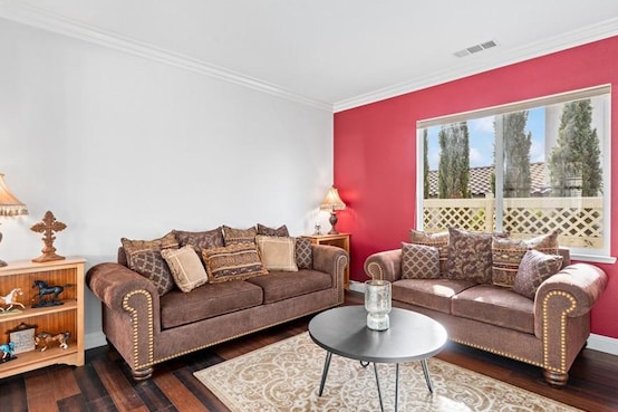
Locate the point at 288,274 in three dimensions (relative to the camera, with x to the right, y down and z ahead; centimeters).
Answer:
(-21, 71, 350)

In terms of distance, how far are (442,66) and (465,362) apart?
2.91 metres

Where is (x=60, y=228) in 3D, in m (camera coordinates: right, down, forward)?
(-1.95, 0.18, 2.67)

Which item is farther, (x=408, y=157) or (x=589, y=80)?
(x=408, y=157)

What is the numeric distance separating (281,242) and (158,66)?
2199 mm

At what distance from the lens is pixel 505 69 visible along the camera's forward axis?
3.38m

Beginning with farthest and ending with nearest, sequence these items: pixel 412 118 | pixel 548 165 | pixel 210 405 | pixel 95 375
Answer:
1. pixel 412 118
2. pixel 548 165
3. pixel 95 375
4. pixel 210 405

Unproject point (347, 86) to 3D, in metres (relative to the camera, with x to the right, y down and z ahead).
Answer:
(0.49, -1.52, 4.27)

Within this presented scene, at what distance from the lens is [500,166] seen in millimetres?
3547

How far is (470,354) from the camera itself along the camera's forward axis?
2.76m

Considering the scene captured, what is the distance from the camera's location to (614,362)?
2599 millimetres

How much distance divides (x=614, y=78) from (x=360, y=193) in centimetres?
283

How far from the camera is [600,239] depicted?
2.91 m

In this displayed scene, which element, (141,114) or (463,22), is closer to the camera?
(463,22)

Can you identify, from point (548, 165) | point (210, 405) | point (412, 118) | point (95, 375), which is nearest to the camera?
point (210, 405)

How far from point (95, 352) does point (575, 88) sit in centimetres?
479

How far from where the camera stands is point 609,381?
7.60 feet

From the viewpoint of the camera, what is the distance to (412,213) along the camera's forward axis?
4177 millimetres

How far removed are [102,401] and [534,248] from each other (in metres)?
3.45

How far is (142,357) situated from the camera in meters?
2.38

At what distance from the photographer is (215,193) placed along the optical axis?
3823 mm

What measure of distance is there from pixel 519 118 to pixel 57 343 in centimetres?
465

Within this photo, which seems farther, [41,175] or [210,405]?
[41,175]
